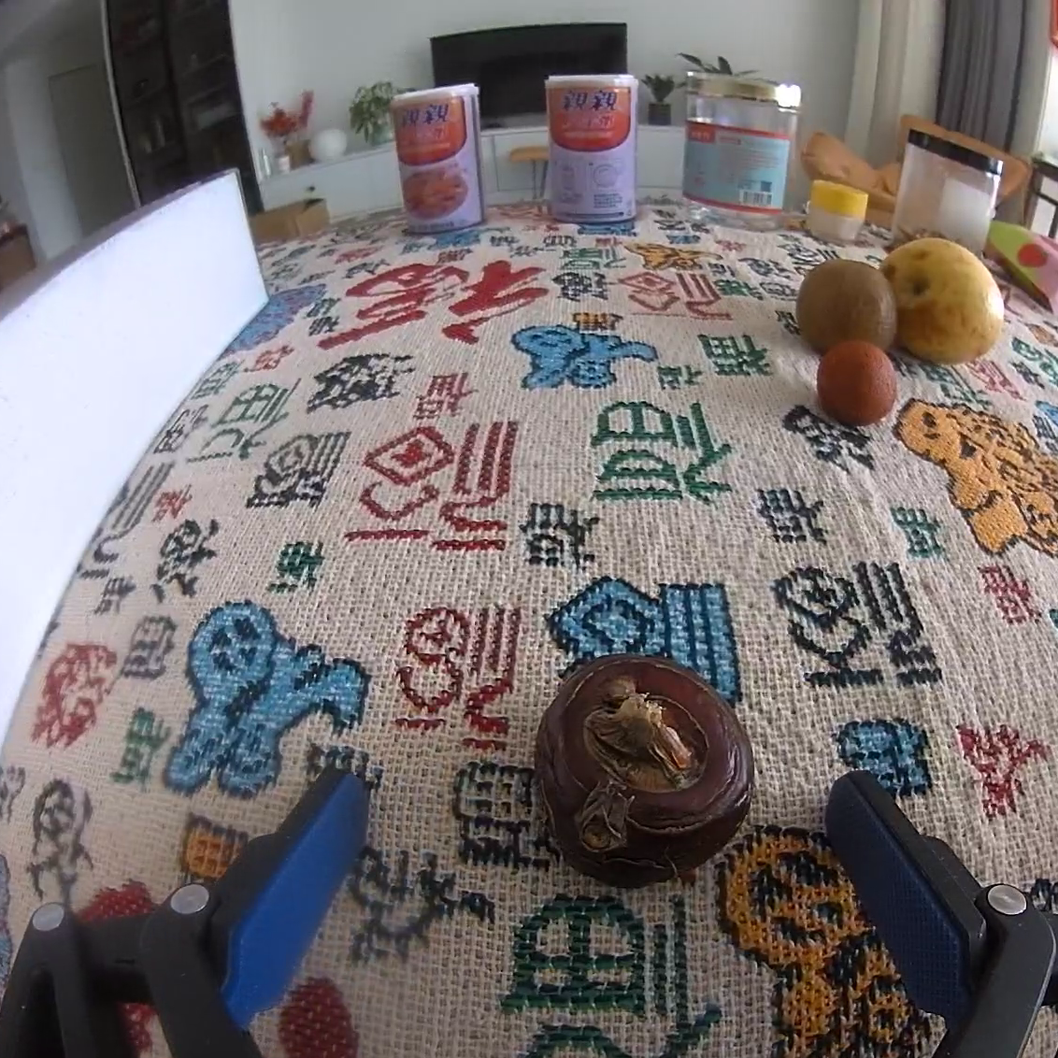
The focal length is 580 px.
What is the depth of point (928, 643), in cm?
13.3
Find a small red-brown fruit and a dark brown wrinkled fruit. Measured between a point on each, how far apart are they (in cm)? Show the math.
Small red-brown fruit: at (857, 374), depth ≈ 17.4 cm
Dark brown wrinkled fruit: at (644, 754), depth ≈ 9.6 cm
Offset in the image plane ≈ 13.7 cm
Depth offset = 17.4 − 9.6 = 7.8 cm
Distance = √(offset in the image plane² + depth offset²) = √(13.7² + 7.8²) = 15.8 cm
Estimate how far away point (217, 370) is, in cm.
23.9
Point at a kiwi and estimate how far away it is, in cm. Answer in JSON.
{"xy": [846, 298], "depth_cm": 19.7}
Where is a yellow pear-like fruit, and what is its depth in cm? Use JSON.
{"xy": [950, 311], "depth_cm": 19.2}
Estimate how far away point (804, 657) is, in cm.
13.3
